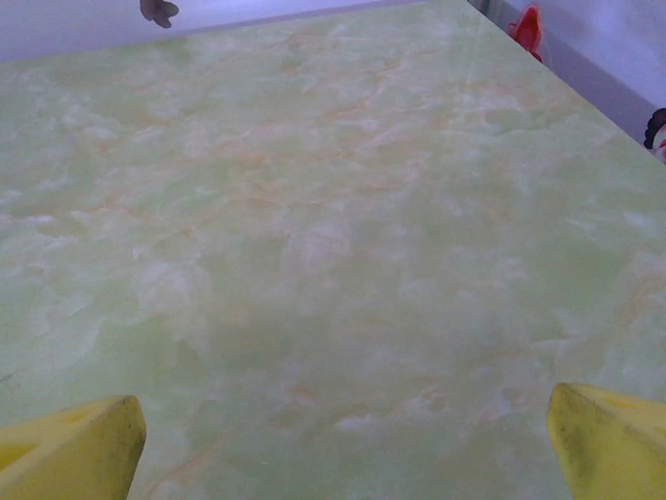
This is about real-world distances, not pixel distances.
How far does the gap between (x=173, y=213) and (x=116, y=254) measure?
36mm

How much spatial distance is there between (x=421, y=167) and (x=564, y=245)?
86 mm

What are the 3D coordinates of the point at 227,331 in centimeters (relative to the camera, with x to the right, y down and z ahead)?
(-4.6, 3.5, 17.3)

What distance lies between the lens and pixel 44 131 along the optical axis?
27.5 centimetres

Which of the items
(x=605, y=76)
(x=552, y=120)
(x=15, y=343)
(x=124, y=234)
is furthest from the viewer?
(x=605, y=76)

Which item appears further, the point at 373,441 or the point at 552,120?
the point at 552,120

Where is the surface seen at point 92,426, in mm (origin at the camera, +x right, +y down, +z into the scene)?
(-47, 34, 77)

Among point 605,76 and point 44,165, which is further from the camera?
point 605,76

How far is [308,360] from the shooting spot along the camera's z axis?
163mm

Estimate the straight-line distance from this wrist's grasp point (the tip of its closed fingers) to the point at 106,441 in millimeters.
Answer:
50

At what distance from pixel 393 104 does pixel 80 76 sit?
25.3cm

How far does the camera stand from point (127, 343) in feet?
0.561

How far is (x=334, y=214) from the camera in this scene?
0.215 m

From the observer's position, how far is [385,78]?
303mm

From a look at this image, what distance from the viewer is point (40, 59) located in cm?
34.6

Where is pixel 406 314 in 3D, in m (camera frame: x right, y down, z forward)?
(0.030, 0.027, 0.175)

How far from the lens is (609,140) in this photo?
0.809 ft

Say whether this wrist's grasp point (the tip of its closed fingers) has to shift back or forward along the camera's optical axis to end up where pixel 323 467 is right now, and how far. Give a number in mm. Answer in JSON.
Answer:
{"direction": "forward", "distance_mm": 45}

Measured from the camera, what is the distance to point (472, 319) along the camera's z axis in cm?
17.2

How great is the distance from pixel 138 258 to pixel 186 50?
0.754 ft

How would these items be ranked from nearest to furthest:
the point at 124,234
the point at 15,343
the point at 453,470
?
1. the point at 453,470
2. the point at 15,343
3. the point at 124,234

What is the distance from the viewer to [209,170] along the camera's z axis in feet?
0.793

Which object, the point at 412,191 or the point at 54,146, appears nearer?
the point at 412,191

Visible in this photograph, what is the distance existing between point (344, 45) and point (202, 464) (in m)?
0.323

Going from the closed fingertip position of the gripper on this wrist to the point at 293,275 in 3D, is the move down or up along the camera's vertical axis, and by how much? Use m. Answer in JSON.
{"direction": "up", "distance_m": 0.025}

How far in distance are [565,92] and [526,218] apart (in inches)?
5.40

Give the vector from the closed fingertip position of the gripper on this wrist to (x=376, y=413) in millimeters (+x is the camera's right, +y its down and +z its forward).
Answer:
(13, 23, 56)
